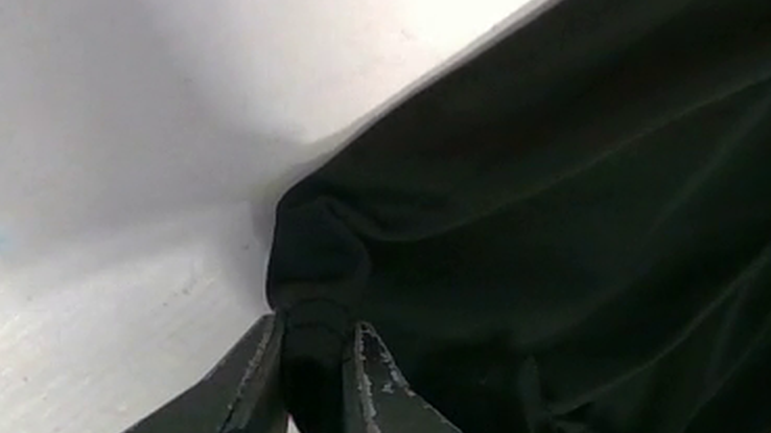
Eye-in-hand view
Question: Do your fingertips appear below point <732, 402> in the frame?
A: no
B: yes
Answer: A: no

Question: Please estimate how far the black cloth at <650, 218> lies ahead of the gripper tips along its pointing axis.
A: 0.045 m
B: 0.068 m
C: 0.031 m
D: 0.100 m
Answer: B: 0.068 m

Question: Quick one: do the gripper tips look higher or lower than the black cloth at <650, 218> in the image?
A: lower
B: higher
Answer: A: lower

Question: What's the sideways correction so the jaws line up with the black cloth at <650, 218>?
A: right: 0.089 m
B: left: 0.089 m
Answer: A: right: 0.089 m

